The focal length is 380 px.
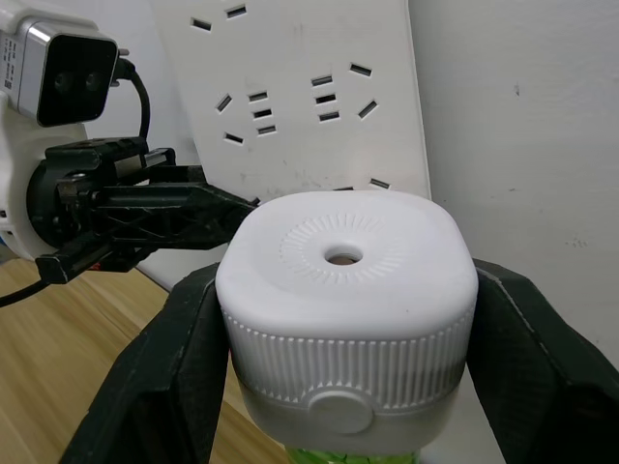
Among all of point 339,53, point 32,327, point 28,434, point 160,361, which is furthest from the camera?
point 32,327

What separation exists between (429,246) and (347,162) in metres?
0.061

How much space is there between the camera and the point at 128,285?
1.633 ft

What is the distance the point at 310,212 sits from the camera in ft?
0.340

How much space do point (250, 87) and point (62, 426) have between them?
0.372 metres

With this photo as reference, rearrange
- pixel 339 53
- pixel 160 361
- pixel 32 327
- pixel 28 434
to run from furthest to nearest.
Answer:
pixel 32 327 > pixel 28 434 > pixel 339 53 > pixel 160 361

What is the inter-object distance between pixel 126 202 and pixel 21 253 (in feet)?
0.187

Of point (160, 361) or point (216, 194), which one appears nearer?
point (160, 361)

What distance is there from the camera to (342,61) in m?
0.124

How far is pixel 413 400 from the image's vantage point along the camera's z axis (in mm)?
73

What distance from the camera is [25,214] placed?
0.527 ft

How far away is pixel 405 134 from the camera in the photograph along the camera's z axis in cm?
13.0

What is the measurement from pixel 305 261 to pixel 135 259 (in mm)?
126

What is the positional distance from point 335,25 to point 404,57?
0.081 ft

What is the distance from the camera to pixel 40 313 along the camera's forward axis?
46.1 centimetres

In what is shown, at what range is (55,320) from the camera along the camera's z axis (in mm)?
450

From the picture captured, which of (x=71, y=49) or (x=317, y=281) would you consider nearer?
(x=317, y=281)

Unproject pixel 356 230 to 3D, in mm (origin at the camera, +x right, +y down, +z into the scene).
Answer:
(12, 1, 96)

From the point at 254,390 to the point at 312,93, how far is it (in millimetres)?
97

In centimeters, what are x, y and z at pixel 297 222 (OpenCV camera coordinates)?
(-0.3, -0.1, 9.9)

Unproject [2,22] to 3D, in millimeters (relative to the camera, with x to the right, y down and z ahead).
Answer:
(-111, -74, 135)

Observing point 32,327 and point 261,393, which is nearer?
point 261,393

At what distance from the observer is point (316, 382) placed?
72 mm
